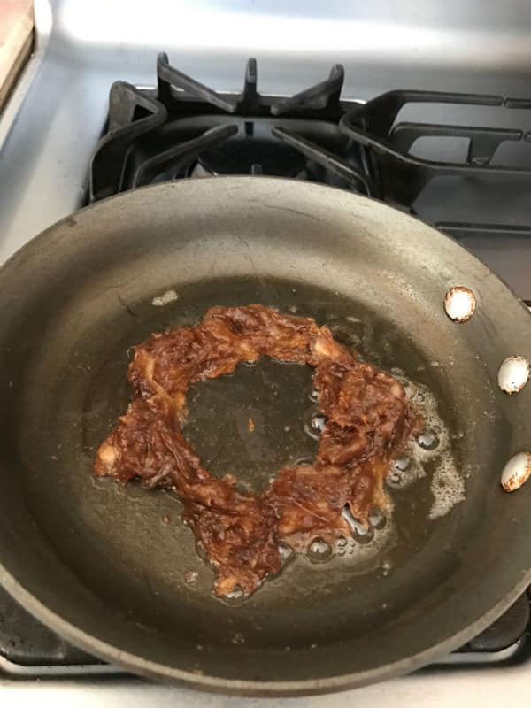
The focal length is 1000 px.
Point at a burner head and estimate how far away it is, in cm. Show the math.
Location: (250, 155)
Opposite edges: (198, 157), (303, 155)
Size in the image = √((303 - 198)² + (157 - 155)²) = 105 px
True size ≈ 7.7 cm
Depth = focal length · true size / size in the image = 1000 · 7.7 / 105 = 73.3 cm
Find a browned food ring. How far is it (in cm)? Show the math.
Location: (291, 490)
Opposite edges: (121, 419), (389, 458)
Size in the image = √((389 - 121)² + (458 - 419)²) = 271 px
True size ≈ 16.1 cm
Depth = focal length · true size / size in the image = 1000 · 16.1 / 271 = 59.4 cm
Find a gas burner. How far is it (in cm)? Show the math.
Location: (222, 134)
Opposite edges: (103, 136), (347, 136)
Size in the image = 347 - 103 = 244 px
True size ≈ 17.8 cm
Depth = focal length · true size / size in the image = 1000 · 17.8 / 244 = 73.0 cm
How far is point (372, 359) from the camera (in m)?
0.65
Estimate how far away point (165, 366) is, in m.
0.62
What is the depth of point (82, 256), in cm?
63.8
